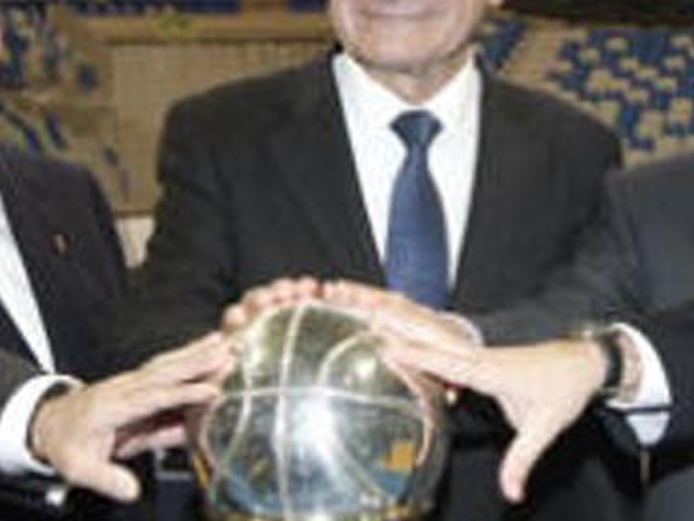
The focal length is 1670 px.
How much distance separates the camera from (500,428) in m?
2.22

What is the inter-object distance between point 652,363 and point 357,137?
0.55m

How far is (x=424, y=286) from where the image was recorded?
217 centimetres

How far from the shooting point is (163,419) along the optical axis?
6.21 feet

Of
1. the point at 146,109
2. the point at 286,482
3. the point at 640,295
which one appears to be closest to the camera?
the point at 286,482

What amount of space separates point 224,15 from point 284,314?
49.2 feet

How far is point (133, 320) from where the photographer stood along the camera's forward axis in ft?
7.26

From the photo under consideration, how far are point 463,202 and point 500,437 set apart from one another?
318 mm

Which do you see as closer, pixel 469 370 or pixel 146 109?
pixel 469 370

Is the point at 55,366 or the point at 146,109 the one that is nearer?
the point at 55,366

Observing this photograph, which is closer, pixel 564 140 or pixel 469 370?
pixel 469 370

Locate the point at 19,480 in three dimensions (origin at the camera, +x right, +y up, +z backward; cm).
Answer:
(-38, -25, -193)

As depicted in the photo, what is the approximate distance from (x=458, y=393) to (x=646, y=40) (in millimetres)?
14873

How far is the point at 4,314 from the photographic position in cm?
222

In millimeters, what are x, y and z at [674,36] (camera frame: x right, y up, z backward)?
(3189, 2180, -16211)

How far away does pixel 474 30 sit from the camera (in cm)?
230

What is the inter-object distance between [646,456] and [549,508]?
0.18 metres

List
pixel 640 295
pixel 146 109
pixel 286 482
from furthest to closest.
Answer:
pixel 146 109, pixel 640 295, pixel 286 482

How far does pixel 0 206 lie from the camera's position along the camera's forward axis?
93.6 inches

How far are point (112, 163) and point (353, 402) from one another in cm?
1377

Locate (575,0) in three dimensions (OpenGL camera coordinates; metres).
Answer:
(1.42, 1.61, -10.33)

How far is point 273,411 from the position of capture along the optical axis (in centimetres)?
156

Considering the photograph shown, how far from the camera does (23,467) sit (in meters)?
1.91
